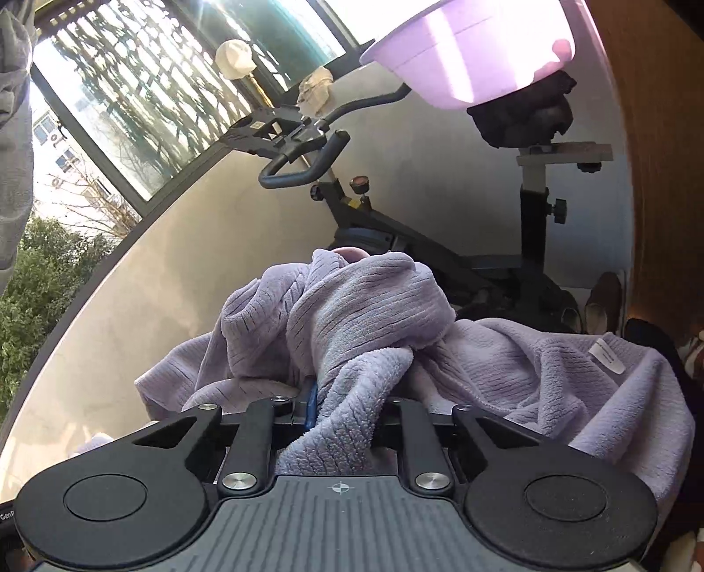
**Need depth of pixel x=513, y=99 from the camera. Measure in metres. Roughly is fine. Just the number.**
0.42

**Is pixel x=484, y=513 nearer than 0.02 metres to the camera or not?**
no

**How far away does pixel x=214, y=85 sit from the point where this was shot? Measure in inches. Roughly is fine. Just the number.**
44

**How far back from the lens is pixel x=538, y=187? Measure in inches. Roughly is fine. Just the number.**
22

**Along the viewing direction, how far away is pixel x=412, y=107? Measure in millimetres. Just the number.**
889

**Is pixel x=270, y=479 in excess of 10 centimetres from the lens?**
no

